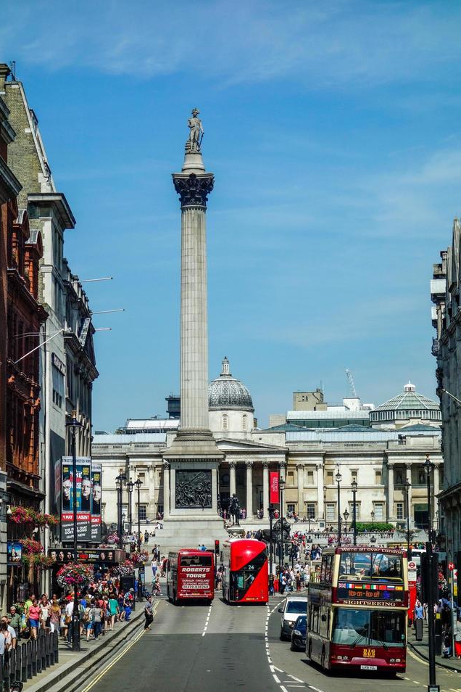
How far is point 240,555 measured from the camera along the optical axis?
3138 inches

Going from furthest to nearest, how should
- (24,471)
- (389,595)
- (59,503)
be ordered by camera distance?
(59,503), (24,471), (389,595)

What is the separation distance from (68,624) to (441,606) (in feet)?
51.3

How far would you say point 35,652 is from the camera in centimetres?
4064

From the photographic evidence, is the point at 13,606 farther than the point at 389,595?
Yes

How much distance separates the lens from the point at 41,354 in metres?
76.8

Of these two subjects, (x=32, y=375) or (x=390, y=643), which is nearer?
(x=390, y=643)

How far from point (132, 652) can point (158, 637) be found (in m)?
7.69

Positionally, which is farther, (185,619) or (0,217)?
(185,619)

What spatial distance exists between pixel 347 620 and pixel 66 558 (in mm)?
30291

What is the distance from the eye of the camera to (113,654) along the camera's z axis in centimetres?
5236

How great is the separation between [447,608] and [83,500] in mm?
22472

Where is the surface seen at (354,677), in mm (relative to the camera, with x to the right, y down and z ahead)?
(4008, 10693, 45005)

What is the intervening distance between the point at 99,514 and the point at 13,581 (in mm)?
16793

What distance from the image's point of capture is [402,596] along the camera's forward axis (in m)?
43.1

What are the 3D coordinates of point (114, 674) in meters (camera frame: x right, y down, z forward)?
(-3.67, 10.36, 44.02)

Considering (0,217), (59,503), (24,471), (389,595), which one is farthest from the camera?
(59,503)

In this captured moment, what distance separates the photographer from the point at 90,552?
7202cm

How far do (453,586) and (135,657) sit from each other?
15365mm

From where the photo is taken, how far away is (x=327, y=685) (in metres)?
41.1

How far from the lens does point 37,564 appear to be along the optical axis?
62.1 meters

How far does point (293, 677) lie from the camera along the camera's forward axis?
4316cm

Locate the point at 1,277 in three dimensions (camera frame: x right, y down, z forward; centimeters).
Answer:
(-853, -255, 5189)
